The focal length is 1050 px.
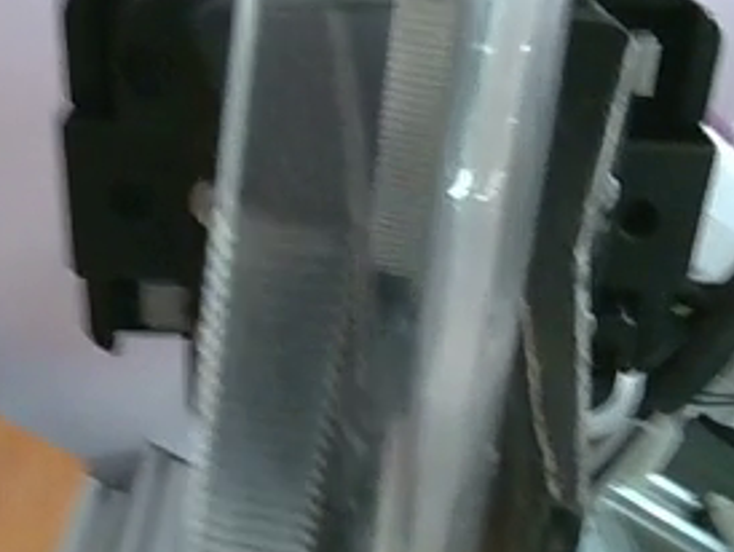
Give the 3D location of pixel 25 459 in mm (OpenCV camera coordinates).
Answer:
(-227, 122, 694)

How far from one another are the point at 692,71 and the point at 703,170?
1.7 centimetres

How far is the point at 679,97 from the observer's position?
0.553 ft

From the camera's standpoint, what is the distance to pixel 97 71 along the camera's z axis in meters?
0.16

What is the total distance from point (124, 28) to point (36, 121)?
0.57 metres

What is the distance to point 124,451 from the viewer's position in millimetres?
775

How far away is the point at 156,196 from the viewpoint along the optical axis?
16.9cm

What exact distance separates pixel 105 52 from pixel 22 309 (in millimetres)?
600

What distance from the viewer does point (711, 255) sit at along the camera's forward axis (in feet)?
1.53

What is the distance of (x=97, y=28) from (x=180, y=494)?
64.3 cm

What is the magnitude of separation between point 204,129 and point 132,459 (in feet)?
2.15

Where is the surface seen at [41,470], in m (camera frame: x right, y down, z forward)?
(-0.216, 0.129, 0.692)

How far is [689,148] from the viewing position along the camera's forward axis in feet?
0.56

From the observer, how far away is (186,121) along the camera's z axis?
0.16 meters

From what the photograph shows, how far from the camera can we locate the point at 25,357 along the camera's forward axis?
2.419ft

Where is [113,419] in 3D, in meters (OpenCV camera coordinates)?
(-0.184, 0.105, 0.762)

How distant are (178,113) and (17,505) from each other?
1.809 ft

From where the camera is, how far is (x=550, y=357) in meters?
0.10
